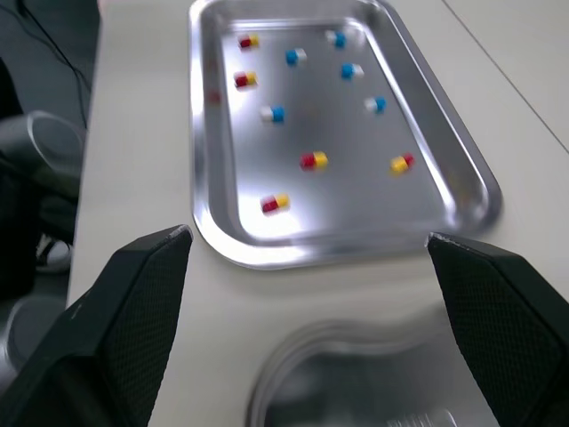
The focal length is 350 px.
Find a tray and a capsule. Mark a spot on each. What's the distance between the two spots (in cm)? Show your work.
Tray: at (441, 196), depth: about 25.9 cm
Capsule: at (277, 202), depth: about 24.1 cm
Difference in the image plane: about 12.3 cm
Depth difference = 25.9 - 24.1 = 1.8 cm
Total distance = sqrt(difference in the image plane^2 + depth difference^2) = sqrt(12.3^2 + 1.8^2) = 12.4 cm
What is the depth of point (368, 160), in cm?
27.4
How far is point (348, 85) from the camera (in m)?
0.321
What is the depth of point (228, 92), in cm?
30.7
